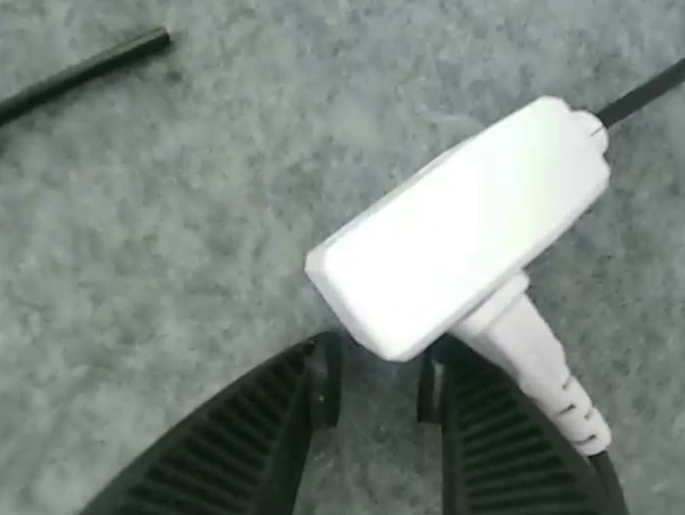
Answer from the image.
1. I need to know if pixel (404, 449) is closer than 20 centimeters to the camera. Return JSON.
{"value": true}
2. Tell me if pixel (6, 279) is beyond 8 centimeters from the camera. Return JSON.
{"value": true}
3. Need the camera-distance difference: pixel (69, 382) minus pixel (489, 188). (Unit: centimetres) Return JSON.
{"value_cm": 2.5}
